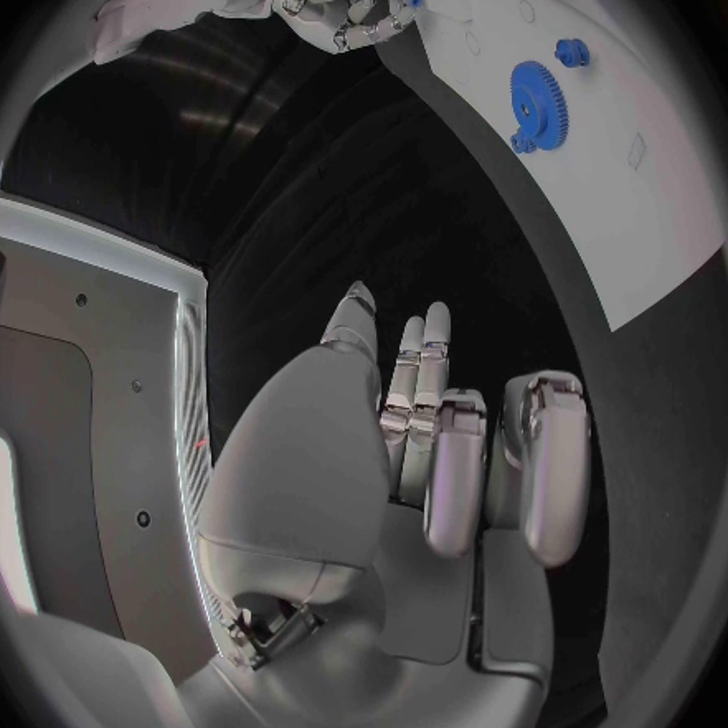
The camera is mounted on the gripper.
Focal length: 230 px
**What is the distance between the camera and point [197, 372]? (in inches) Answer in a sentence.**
The z-distance from the camera to point [197, 372] is 46 in.

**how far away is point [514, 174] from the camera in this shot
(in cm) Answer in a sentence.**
In camera coordinates, point [514, 174] has a depth of 21 cm.

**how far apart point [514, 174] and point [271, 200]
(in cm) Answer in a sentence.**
The distance of point [514, 174] from point [271, 200] is about 105 cm.

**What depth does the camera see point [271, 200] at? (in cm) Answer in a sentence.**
Point [271, 200] appears at a camera distance of 92 cm.

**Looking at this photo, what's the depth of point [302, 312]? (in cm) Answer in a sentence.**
From the lens, point [302, 312] is about 74 cm away.

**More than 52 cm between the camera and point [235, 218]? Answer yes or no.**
Yes

